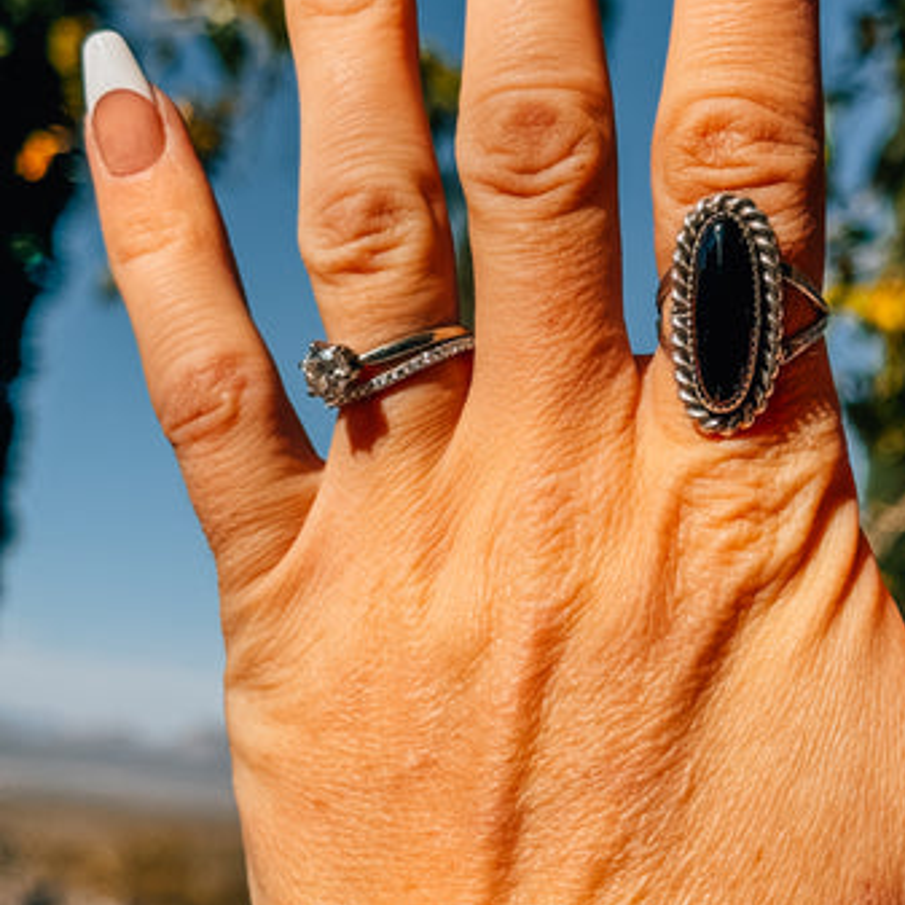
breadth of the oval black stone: 8mm.
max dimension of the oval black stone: 22mm.
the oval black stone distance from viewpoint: 198mm.
